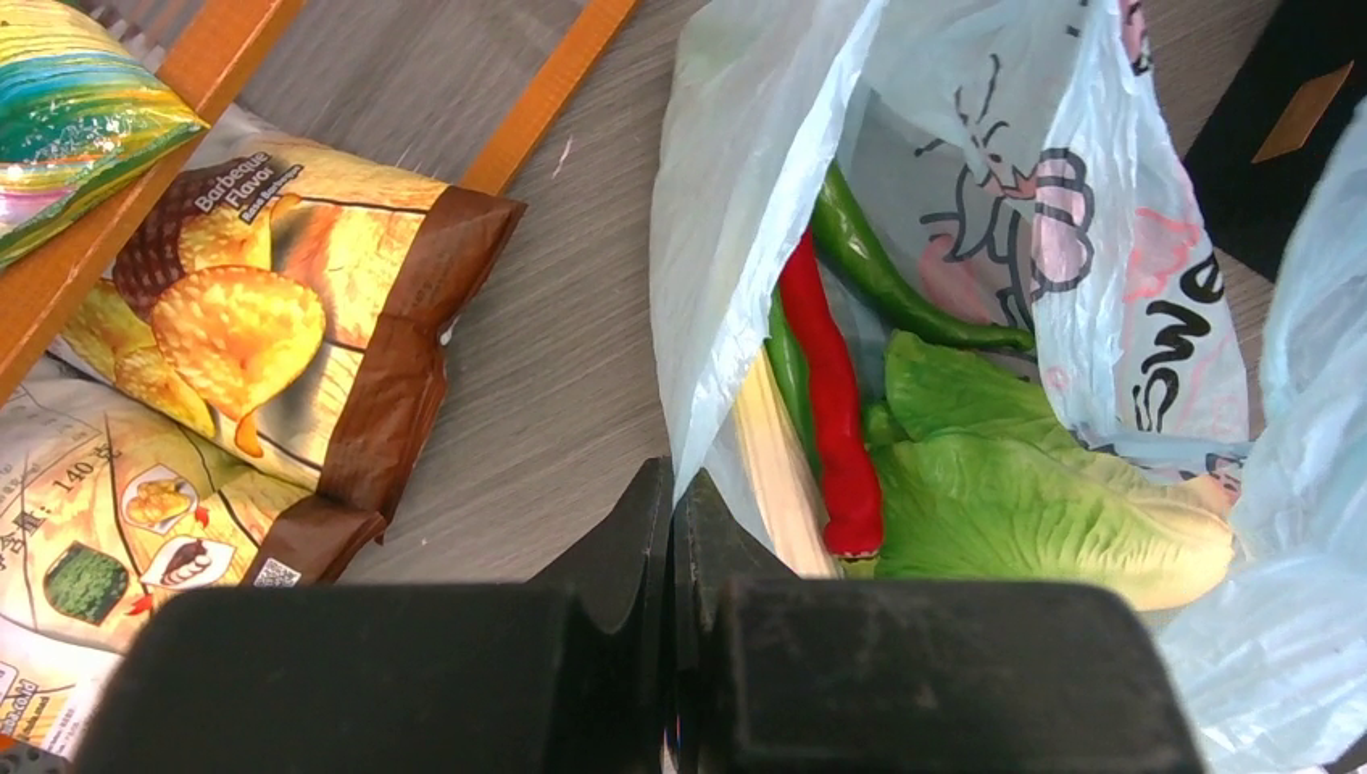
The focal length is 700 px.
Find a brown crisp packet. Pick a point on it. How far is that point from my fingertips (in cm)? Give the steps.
Where the fingertips would meet: pixel (668, 475), depth ≈ 14.9 cm
Brown crisp packet: pixel (297, 274), depth ≈ 28.3 cm
Forward = object depth - fingertip depth = 28.3 - 14.9 = 13.4 cm
Right of the fingertips ≈ -15.5 cm
Down from the fingertips ≈ -6.5 cm
Distance = sqrt(forward^2 + right^2 + down^2) = sqrt(13.4^2 + (-15.5)^2 + (-6.5)^2) = 21.5 cm
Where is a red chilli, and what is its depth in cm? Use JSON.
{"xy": [851, 491], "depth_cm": 30.8}
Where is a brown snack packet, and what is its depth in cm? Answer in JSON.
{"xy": [144, 520], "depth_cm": 27.5}
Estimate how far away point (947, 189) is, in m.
0.369
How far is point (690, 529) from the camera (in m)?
0.101
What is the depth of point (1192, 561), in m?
0.264
